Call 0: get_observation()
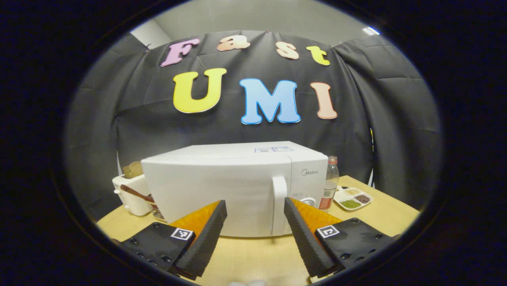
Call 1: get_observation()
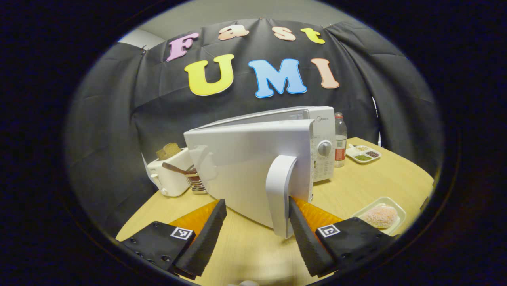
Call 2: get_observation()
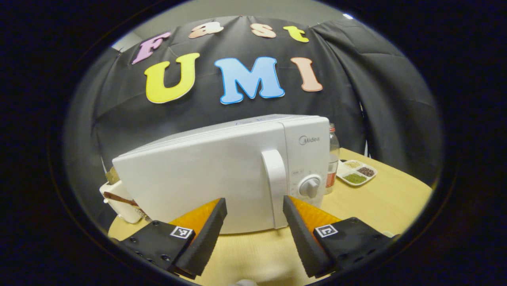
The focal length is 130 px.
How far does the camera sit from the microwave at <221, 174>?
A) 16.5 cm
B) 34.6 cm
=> A
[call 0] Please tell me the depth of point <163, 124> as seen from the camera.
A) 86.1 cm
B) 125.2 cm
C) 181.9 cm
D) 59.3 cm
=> D
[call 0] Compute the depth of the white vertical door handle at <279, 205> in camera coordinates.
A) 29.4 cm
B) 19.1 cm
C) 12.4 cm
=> B
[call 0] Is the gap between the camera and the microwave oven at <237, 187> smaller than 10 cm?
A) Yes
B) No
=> B
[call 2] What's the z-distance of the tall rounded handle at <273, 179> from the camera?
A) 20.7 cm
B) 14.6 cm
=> B
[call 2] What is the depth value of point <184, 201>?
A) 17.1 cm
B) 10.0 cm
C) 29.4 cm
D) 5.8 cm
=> A
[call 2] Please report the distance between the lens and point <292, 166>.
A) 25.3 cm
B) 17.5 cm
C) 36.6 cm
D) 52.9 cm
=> B
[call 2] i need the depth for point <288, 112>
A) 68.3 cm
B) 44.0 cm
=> A
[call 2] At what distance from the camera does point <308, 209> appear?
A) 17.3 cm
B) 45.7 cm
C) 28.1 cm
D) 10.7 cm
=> D
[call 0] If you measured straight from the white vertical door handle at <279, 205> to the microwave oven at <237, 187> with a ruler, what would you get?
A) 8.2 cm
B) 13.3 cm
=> A
